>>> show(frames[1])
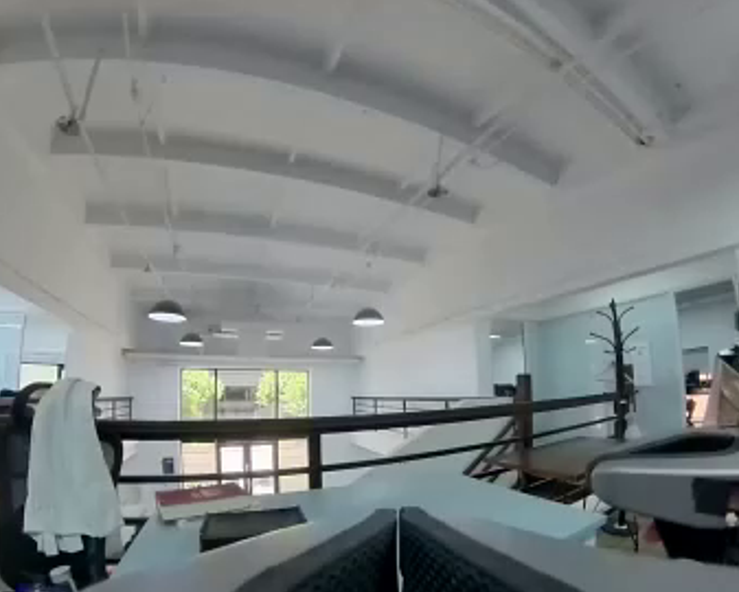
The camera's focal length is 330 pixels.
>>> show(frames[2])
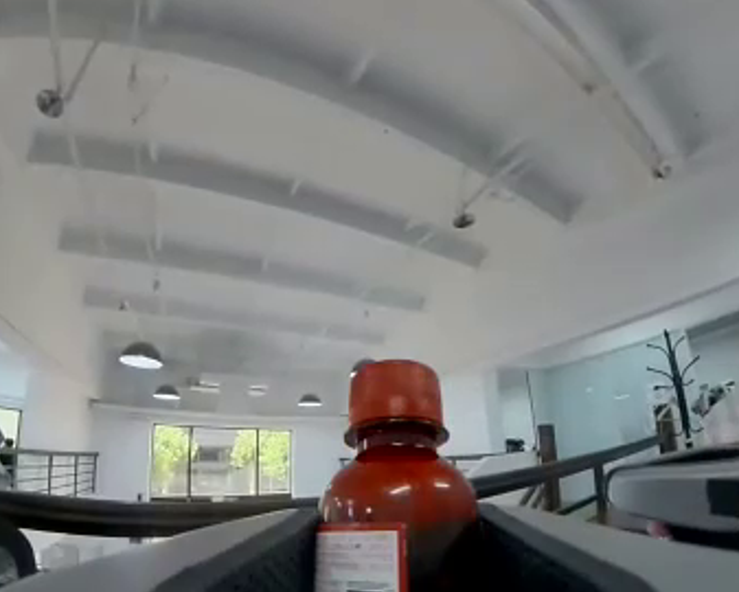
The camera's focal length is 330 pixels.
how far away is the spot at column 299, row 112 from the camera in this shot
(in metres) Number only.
2.90
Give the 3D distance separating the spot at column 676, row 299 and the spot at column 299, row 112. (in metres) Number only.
4.13
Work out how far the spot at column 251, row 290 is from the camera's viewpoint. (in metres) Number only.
5.35
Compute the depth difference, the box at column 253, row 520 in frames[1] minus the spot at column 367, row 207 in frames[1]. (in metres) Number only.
-4.47
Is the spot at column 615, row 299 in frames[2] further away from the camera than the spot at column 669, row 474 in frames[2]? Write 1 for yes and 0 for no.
1
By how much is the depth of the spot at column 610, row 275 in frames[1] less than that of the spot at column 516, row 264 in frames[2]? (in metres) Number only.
1.30
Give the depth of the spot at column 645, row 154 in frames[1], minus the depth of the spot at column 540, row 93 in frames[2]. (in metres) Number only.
0.56
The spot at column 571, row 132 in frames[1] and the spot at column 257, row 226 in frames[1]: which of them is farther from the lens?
spot at column 257, row 226 in frames[1]
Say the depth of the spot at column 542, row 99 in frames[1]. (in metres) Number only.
2.82
